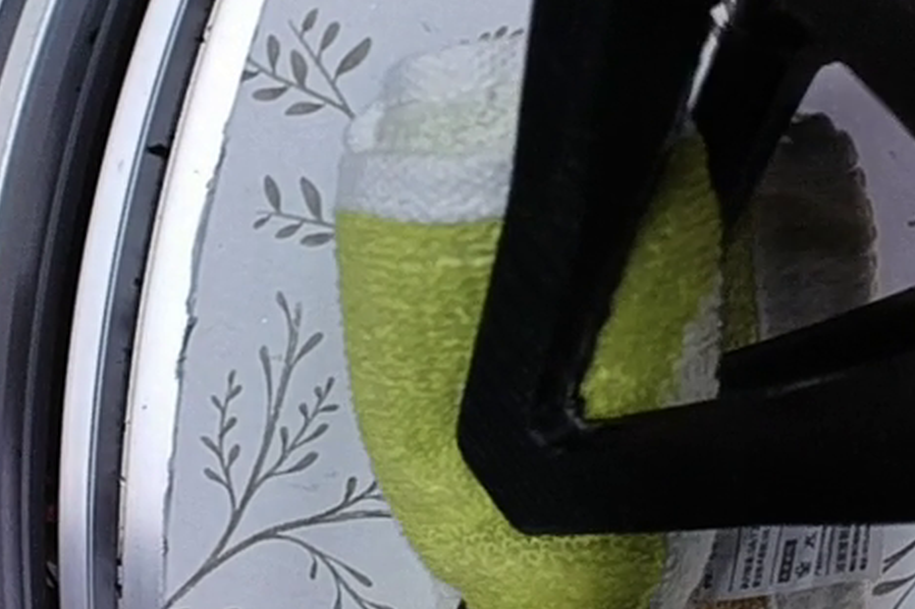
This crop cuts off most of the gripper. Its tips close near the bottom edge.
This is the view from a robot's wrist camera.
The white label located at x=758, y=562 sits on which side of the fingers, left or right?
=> right
